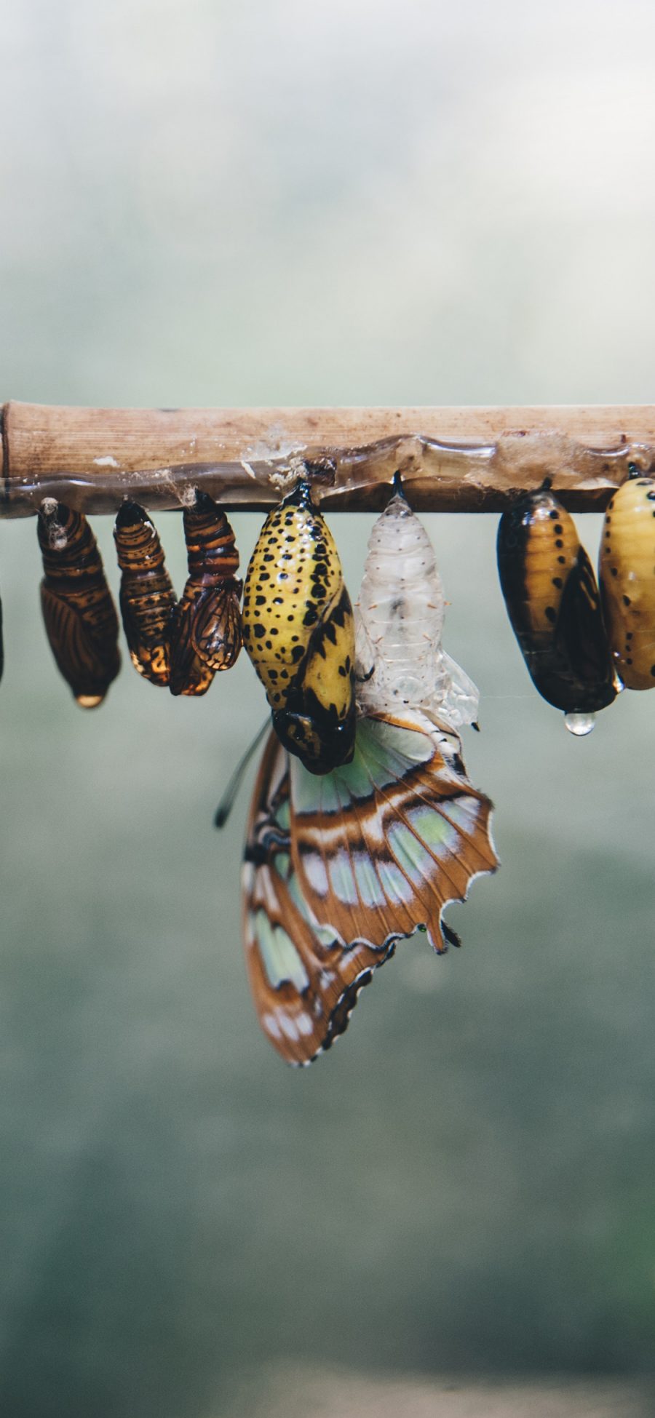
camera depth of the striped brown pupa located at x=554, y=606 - 6.2 in
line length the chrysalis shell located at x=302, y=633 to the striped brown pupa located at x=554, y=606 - 1.1 in
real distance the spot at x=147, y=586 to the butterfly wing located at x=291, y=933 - 2.2 in
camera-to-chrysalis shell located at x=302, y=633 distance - 6.1 in
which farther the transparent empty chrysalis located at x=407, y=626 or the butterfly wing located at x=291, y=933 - The butterfly wing
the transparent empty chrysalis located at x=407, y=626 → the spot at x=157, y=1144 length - 5.4 in
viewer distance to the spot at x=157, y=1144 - 10.2 in
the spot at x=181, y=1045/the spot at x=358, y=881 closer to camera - The spot at x=358, y=881
